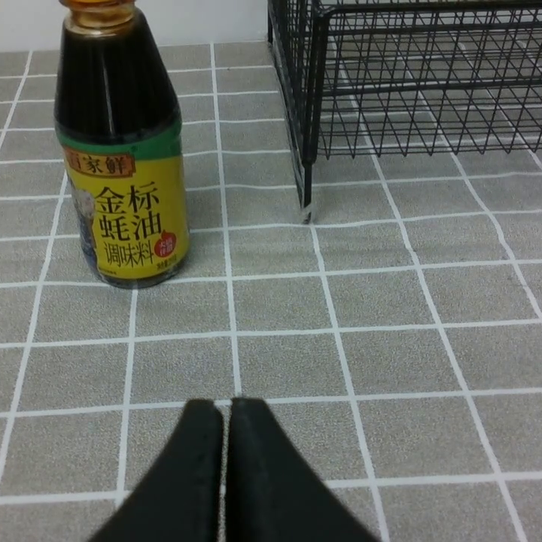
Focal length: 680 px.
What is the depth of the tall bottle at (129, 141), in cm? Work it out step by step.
Physical size ~ 5.2 cm
Endpoints: (63, 146), (179, 138)
Size in pixels = sqrt((179 - 63)**2 + (146 - 138)**2) = 116 px
Distance = focal length * physical size / size in pixels = 680 * 5.2 / 116 = 30.5 cm
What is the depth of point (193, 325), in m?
0.331
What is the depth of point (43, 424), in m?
0.289
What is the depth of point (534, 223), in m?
0.384
